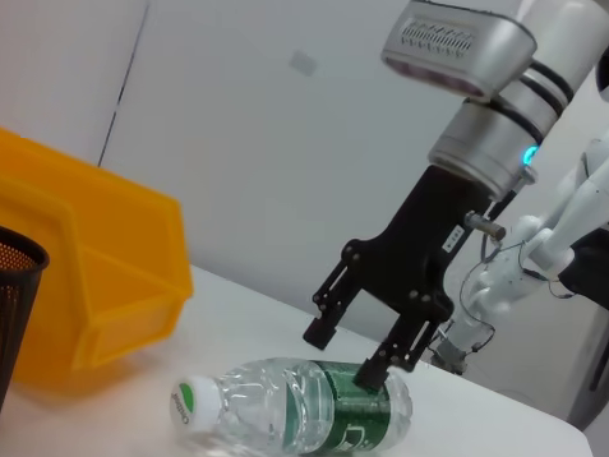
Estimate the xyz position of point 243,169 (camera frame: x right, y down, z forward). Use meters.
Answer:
(-0.071, -0.069, 0.897)

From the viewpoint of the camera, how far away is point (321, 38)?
869 millimetres

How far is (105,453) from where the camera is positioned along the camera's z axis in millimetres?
434

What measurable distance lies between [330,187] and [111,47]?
11.37 inches

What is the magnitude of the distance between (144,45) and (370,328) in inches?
16.52

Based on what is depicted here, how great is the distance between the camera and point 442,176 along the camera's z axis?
0.511 m

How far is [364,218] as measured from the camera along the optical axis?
34.80 inches

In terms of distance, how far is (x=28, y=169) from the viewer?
589 millimetres

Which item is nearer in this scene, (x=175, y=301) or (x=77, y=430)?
(x=77, y=430)

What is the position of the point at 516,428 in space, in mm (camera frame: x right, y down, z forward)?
(191, 181, 730)

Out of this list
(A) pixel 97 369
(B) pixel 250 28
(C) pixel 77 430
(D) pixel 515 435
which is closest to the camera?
(C) pixel 77 430

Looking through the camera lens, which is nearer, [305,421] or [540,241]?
[305,421]

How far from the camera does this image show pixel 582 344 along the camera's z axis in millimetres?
2179

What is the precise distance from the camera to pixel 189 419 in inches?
17.80

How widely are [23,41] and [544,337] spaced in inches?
78.91

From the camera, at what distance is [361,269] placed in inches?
20.25

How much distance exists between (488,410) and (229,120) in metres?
0.417

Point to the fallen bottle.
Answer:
[298, 409]
